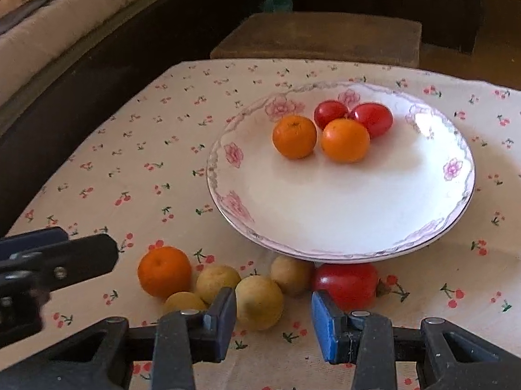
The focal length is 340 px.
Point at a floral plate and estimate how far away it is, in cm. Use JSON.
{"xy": [314, 207], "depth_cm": 23.3}
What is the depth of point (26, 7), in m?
0.27
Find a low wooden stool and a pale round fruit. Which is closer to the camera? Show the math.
Low wooden stool: at (298, 36), depth ≈ 42.4 cm
Pale round fruit: at (260, 301), depth ≈ 17.6 cm
Compare the depths: 17.6 < 42.4
Closer to the camera: pale round fruit
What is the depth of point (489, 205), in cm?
21.5
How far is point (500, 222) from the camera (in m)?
0.20
